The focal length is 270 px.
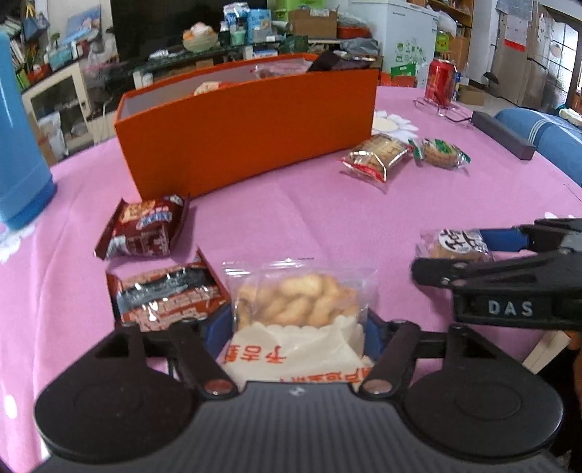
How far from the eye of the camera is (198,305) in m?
0.15

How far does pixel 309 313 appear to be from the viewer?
13.9 centimetres

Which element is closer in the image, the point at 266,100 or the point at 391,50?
the point at 266,100

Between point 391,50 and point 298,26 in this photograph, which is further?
point 391,50

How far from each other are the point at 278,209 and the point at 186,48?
1.56 m

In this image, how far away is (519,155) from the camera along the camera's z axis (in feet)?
1.14

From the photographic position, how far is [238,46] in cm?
124.3

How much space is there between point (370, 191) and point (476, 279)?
0.559ft

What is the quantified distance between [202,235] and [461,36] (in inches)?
129.23

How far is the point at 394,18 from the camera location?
129.0cm

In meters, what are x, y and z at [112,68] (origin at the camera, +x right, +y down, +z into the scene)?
(-1.112, -1.031, 1.066)

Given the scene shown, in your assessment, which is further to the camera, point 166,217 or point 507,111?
point 507,111

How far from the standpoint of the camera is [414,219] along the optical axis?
0.23 meters

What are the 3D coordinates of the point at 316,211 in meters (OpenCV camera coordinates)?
(0.015, -0.026, 0.238)

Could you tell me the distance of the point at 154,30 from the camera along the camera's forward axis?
3.655 ft

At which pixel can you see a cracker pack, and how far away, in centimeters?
[378, 156], 26.1 centimeters

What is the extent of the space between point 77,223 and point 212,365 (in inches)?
11.71

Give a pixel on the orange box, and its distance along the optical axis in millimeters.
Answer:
[247, 124], 233 millimeters

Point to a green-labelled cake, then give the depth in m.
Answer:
[442,153], 0.288 m

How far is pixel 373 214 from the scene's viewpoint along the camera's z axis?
0.23 meters
